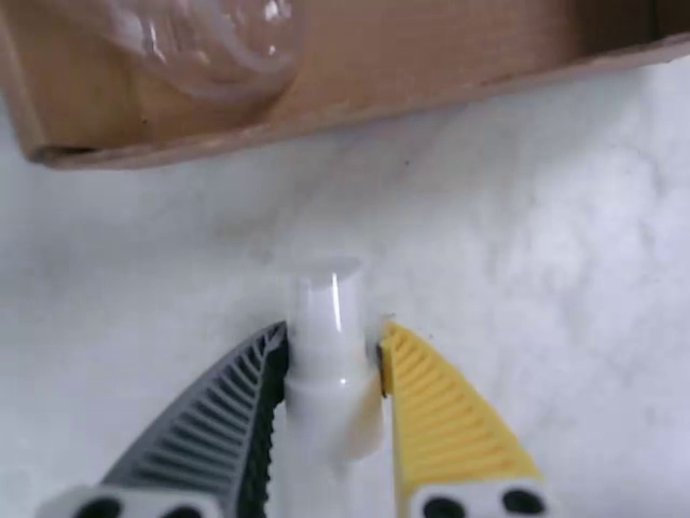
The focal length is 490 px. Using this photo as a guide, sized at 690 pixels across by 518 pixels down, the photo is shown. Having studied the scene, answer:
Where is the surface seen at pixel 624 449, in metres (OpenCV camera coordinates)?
(0.094, 0.064, 0.165)

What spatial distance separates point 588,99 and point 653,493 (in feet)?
0.442

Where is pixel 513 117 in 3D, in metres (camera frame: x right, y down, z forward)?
(0.052, -0.044, 0.151)

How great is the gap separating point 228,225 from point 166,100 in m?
0.039

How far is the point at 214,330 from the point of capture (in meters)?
0.149

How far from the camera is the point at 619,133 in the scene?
154 millimetres

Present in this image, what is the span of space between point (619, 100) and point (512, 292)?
6.8 cm

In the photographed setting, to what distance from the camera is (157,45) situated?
133 mm

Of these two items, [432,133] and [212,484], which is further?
[432,133]

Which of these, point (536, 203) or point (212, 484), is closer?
point (212, 484)

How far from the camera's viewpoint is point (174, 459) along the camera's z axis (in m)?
0.085

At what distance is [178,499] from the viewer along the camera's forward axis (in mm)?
73

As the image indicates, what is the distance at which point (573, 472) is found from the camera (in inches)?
6.45

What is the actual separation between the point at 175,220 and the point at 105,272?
26 millimetres

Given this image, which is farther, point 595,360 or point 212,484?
point 595,360

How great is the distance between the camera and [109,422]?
5.87 inches

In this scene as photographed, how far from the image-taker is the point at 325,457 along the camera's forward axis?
11.8 centimetres
